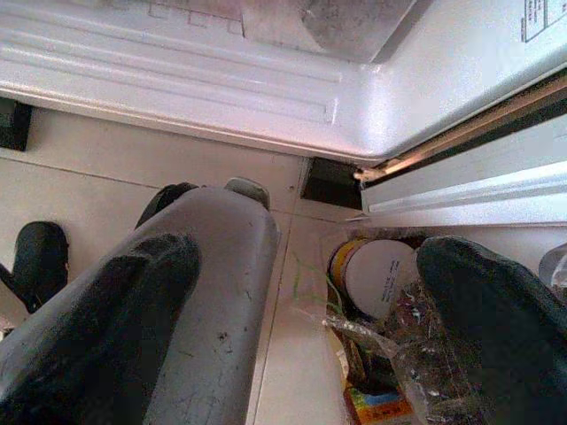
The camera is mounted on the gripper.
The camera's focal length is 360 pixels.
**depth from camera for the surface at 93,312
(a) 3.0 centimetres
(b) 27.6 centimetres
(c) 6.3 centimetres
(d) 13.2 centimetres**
(c)

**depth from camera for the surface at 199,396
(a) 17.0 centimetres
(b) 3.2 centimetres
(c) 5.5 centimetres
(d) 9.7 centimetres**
(d)

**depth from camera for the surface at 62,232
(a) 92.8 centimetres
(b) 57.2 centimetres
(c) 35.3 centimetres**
(b)

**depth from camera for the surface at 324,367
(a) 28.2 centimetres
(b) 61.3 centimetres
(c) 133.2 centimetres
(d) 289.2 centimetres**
(b)

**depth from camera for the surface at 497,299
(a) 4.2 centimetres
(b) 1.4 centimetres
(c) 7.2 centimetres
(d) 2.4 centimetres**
(c)

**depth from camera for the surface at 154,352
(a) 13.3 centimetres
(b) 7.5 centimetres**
(b)

